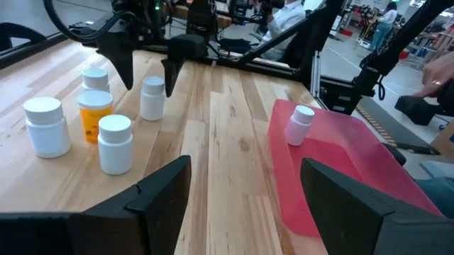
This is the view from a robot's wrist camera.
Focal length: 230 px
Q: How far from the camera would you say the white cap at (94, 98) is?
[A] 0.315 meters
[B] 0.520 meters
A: [A]
